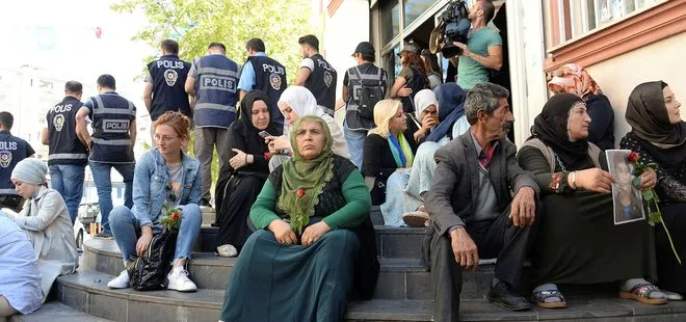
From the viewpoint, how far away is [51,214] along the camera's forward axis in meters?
4.84

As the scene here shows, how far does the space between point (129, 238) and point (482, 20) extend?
411 centimetres

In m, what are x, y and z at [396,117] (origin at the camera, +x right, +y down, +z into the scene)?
(0.51, -0.41, 5.30)

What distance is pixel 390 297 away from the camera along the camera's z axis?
12.0 feet

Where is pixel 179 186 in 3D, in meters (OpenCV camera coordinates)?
(-1.34, 0.21, 4.58)

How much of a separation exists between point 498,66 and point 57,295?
15.1ft

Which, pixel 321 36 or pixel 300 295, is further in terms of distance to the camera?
pixel 321 36

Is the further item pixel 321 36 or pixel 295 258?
pixel 321 36

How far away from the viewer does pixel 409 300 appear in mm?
3619

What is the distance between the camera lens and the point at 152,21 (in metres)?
16.2

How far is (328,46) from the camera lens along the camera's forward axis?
13383mm

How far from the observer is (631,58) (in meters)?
4.34

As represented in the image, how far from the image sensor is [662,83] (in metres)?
3.55

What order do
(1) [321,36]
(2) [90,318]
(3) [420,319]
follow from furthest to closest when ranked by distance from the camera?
(1) [321,36] → (2) [90,318] → (3) [420,319]

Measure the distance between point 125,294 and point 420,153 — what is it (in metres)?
2.49

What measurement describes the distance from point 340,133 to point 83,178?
376 centimetres

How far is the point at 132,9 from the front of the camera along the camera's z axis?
16344mm

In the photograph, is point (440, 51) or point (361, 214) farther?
point (440, 51)

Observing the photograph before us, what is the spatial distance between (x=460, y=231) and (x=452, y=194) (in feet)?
1.53

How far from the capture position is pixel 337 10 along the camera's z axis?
41.7ft

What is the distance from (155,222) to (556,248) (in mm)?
3002

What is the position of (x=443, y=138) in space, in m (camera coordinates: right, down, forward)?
(0.89, -0.20, 4.95)

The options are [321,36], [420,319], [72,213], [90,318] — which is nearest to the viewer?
[420,319]
